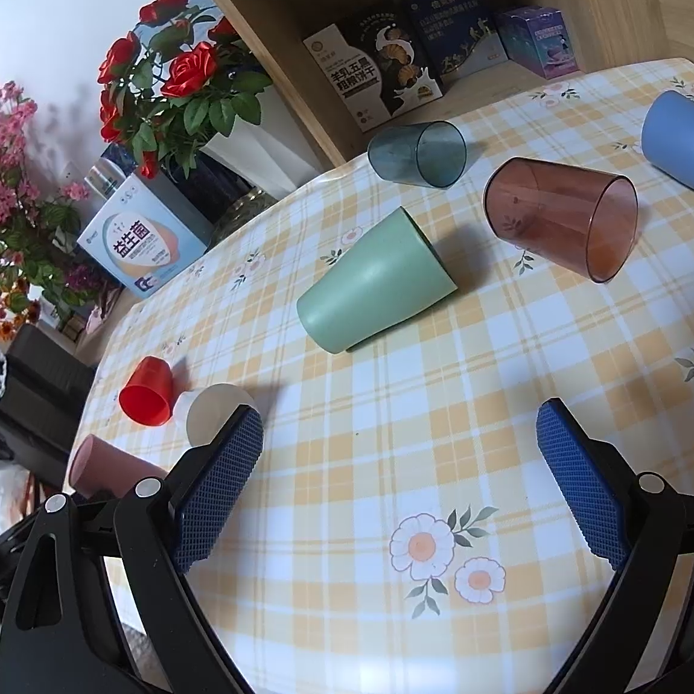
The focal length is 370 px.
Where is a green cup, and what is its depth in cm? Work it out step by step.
Location: (390, 276)
Endpoints: (345, 253), (393, 325)
Apparent size = √((393 − 345)² + (325 − 253)²) = 87 px
True size ≈ 6.1 cm
Distance = focal length × true size / apparent size = 370 × 6.1 / 87 = 25.9 cm
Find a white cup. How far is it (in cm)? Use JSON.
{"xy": [202, 411], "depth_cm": 24.7}
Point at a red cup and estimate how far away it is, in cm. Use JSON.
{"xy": [138, 398], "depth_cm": 36.2}
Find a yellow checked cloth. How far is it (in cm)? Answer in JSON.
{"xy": [400, 542], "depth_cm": 18.4}
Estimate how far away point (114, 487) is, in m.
0.203
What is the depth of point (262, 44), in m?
0.351
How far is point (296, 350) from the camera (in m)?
0.325
